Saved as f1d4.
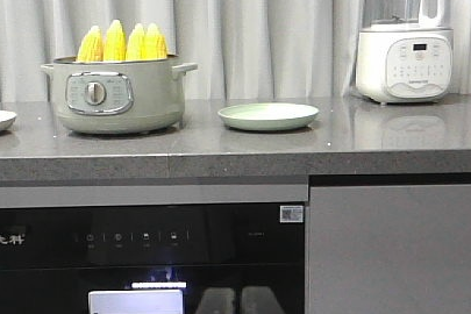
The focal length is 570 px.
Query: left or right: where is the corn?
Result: left
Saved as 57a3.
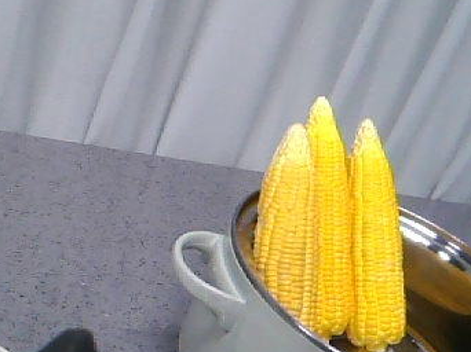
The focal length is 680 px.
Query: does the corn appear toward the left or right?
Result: right
